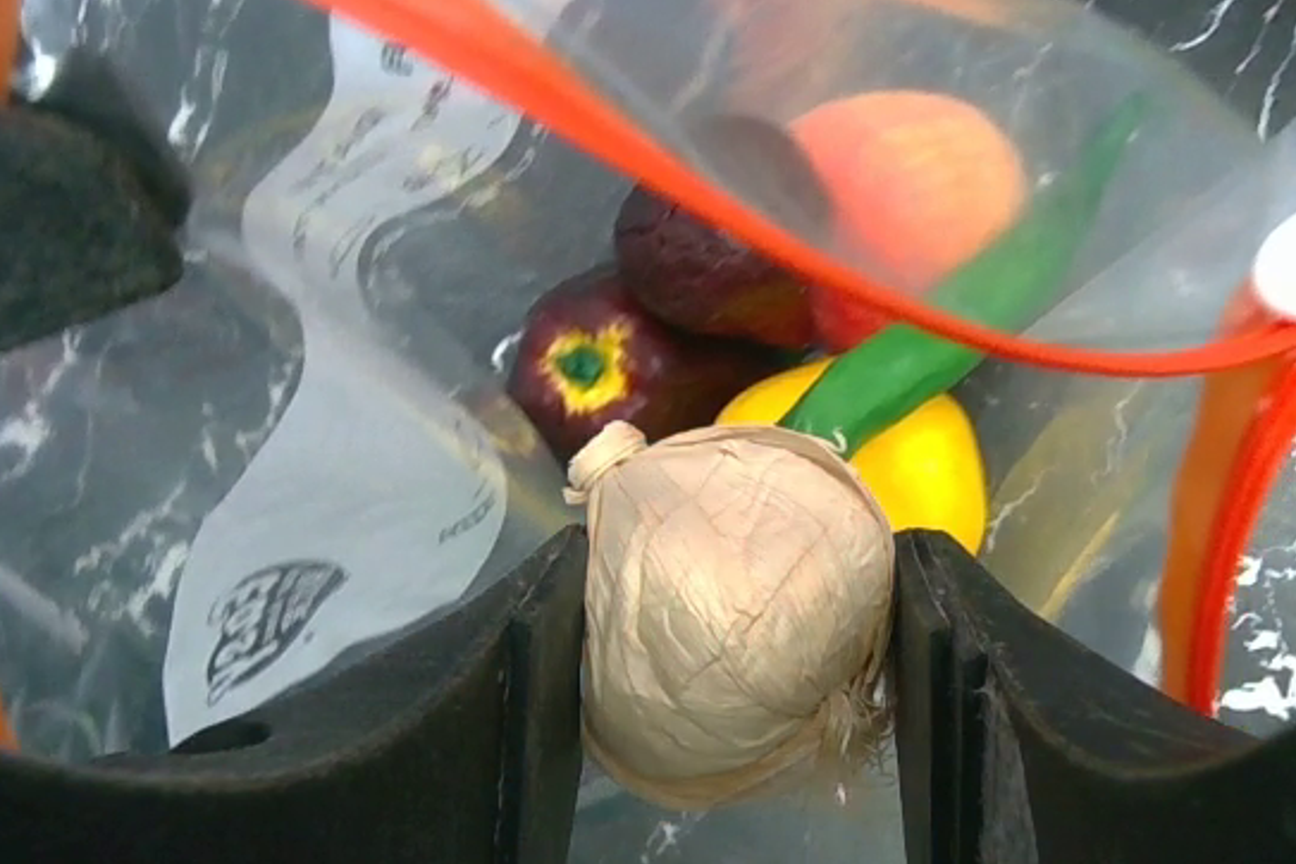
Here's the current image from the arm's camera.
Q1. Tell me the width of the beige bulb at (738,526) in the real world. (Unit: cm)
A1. About 3.7 cm.

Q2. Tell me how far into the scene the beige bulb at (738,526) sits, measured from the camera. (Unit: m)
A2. About 0.125 m.

